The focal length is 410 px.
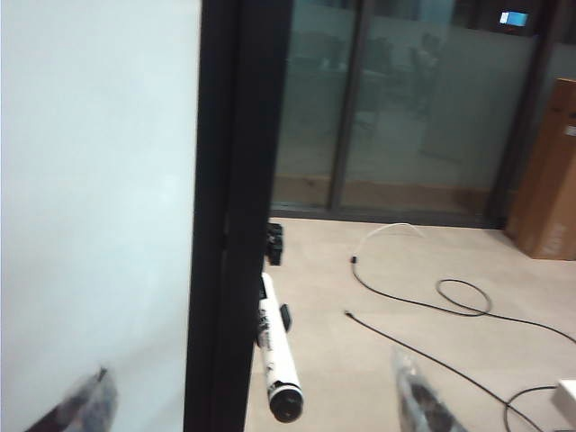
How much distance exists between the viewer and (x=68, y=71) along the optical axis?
0.169m

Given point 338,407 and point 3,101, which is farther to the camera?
point 338,407

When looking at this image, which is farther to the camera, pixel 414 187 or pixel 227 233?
pixel 414 187

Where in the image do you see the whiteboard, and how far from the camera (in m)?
(91, 181), 0.189 m

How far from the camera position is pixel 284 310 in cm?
24.6

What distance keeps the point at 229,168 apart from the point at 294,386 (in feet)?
0.334

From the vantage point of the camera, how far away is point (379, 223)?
264.3 centimetres

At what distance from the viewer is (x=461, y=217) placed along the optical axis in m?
2.752

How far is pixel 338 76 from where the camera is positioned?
2215 mm

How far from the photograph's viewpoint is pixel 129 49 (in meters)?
0.169

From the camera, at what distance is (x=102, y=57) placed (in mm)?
169

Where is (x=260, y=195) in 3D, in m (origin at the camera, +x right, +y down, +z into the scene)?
(-0.015, -0.009, 0.190)

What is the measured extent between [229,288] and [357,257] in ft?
6.560

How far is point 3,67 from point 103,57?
40mm

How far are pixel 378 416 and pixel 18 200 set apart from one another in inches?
49.40

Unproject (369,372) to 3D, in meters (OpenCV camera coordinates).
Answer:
(0.258, 0.533, 1.390)

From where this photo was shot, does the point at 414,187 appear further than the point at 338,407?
Yes

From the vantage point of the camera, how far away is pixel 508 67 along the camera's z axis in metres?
2.387
